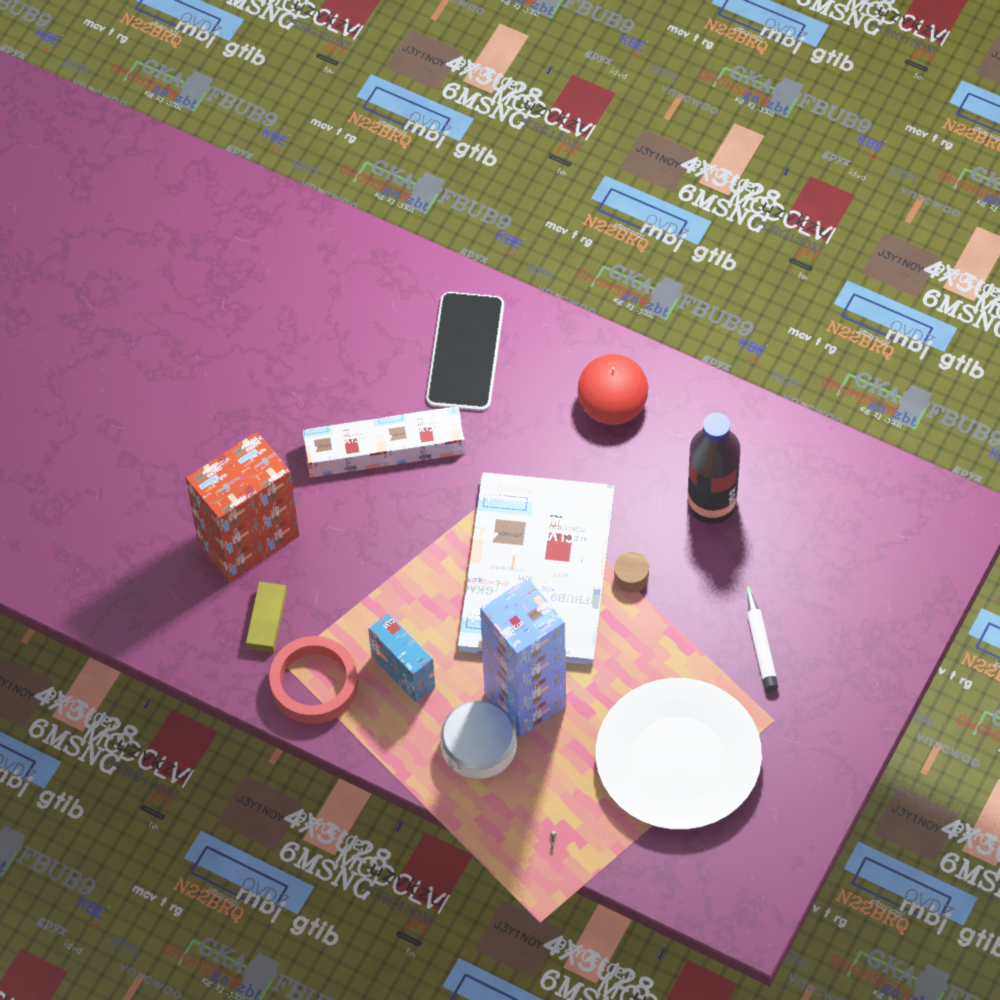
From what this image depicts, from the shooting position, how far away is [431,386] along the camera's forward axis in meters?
4.529

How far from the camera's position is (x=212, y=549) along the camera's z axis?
14.431ft

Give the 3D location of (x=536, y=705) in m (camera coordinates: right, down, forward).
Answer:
(0.041, 0.230, 4.274)

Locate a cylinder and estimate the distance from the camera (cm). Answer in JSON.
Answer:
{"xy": [631, 572], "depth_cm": 438.5}

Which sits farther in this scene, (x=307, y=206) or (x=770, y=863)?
(x=307, y=206)

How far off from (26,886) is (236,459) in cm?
91.9

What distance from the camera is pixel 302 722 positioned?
433.0cm

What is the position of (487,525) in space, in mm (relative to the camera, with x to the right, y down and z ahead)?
(-14, 30, 4429)

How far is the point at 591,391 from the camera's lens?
4.456 metres

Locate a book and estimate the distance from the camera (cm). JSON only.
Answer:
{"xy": [542, 549], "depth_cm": 441.2}

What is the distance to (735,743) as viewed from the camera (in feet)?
14.095

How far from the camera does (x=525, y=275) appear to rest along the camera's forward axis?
541.3 centimetres

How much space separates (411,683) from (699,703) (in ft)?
1.072

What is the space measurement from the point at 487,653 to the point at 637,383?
1.369ft

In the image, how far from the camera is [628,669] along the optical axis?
171.43 inches

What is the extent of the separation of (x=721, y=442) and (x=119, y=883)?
1152mm

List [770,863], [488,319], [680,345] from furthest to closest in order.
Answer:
[680,345] > [488,319] > [770,863]

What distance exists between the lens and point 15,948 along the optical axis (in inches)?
194.45
